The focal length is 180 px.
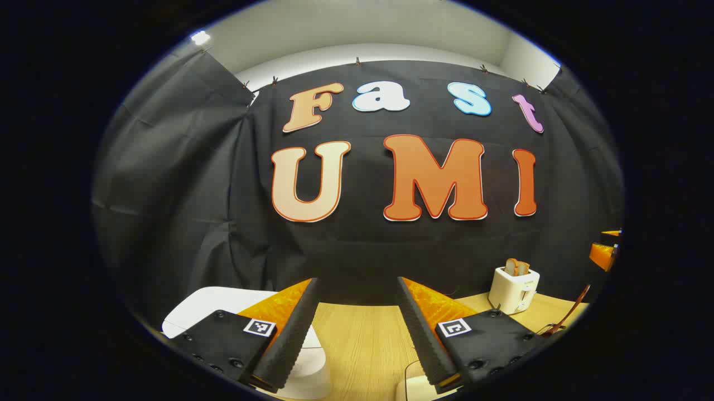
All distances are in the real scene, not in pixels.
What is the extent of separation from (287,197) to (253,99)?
1044 mm

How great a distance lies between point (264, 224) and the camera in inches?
28.12

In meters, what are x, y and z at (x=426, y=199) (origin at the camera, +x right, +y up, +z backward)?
(0.219, 0.017, -0.524)

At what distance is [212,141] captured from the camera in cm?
62.9

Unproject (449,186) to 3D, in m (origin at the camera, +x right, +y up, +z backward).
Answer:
(0.300, 0.062, -0.516)

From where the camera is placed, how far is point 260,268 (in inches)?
25.97

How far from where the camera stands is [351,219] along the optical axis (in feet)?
1.930

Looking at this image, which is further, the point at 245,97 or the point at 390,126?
the point at 245,97

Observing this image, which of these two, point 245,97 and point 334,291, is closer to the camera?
point 334,291

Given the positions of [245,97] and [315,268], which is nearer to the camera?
[315,268]

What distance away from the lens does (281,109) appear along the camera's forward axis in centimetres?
76.5

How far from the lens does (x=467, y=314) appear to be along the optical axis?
7.3cm

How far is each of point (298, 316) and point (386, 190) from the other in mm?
516

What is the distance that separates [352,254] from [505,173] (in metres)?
0.646

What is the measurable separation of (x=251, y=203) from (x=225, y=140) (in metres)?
0.454

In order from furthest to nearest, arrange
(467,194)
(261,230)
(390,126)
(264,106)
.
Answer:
(264,106) → (261,230) → (390,126) → (467,194)

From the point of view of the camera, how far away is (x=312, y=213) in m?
0.589

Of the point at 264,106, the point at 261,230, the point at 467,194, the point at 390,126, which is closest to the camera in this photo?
the point at 467,194

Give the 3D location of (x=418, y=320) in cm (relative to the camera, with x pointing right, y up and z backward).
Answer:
(3.8, -8.0, -8.1)

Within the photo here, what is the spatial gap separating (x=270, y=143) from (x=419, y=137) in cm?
66.6

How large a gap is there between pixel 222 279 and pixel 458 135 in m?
1.146

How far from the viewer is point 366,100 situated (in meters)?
0.632

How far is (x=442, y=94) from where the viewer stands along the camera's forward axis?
556mm
